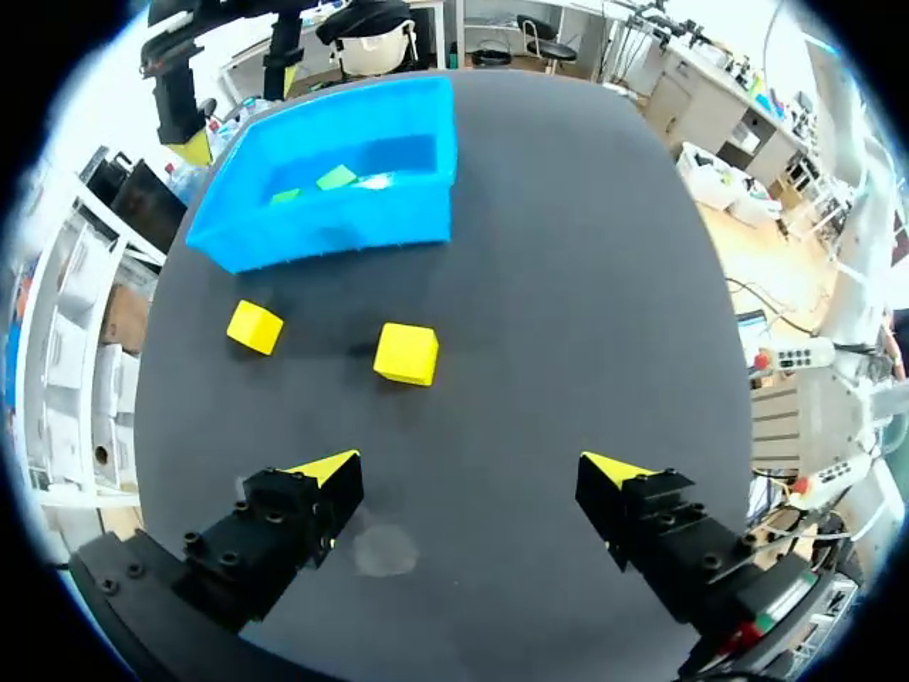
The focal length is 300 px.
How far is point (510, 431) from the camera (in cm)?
18.8
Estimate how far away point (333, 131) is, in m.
0.23
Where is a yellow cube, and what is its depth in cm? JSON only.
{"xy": [408, 348], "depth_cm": 17.0}
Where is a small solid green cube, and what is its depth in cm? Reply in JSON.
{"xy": [338, 176], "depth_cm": 20.4}
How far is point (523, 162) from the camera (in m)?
0.25
